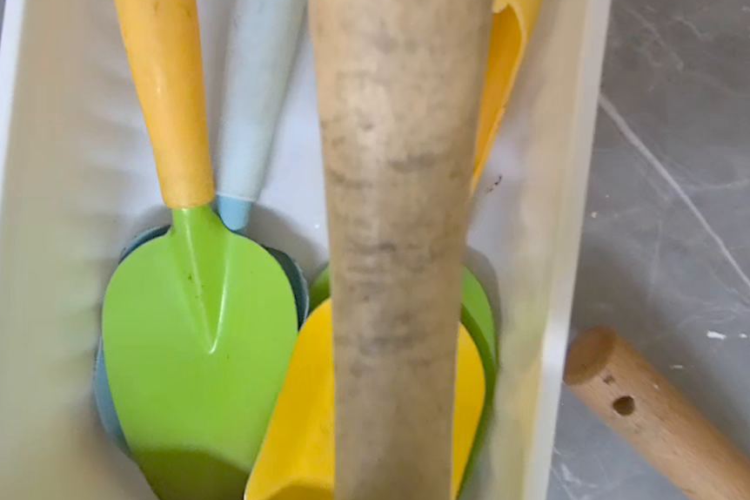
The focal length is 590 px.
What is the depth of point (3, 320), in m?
0.172
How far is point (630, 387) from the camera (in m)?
0.184
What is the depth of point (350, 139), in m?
0.069
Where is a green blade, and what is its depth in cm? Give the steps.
Pixel: (197, 314)
Edges: (147, 479), (229, 231)
Apparent size = √((229 − 147)² + (479 − 231)²) = 261 px
Real size ≈ 8.9 cm
Distance = focal length × real size ÷ apparent size = 590 × 8.9 ÷ 261 = 20.1 cm
